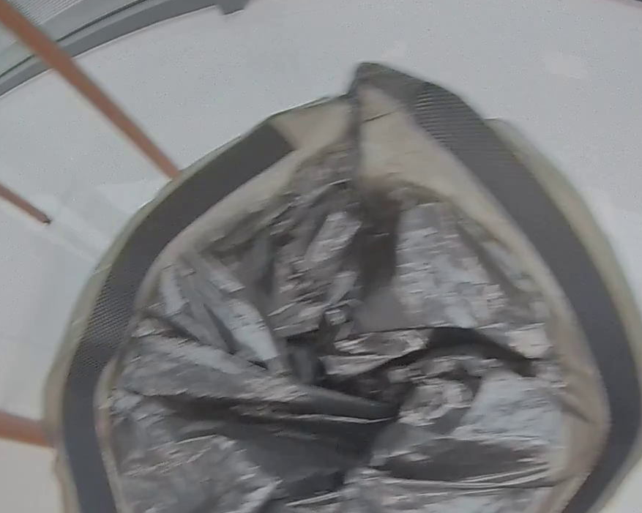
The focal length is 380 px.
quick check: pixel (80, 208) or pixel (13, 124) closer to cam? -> Pixel (80, 208).
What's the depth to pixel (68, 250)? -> 65.2 cm.
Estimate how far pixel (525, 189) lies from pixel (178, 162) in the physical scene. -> 61.8 cm.
